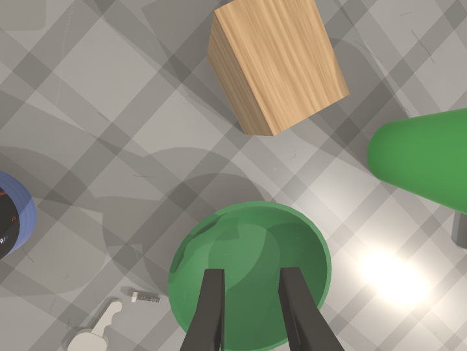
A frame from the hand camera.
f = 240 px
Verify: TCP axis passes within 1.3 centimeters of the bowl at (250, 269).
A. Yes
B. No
B

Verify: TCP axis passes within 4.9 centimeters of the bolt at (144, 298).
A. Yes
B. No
B

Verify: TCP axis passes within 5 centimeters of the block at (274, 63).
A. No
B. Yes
A

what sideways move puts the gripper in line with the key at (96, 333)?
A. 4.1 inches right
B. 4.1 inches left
B

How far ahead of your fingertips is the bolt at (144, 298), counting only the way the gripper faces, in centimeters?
2.1 centimeters.

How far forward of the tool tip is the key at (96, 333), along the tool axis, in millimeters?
11 millimeters.

